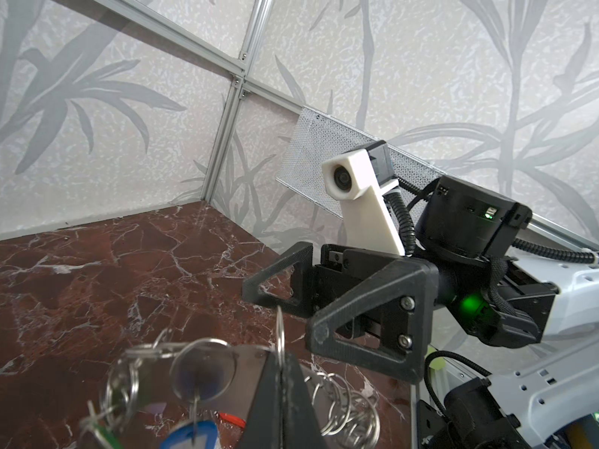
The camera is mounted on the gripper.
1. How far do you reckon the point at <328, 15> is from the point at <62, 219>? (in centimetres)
74.9 centimetres
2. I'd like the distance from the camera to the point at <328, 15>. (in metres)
0.633 metres
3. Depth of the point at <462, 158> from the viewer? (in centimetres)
59.7 centimetres
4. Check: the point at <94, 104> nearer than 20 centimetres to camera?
no
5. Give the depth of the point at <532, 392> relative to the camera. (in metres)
0.338 metres
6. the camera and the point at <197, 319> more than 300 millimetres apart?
yes
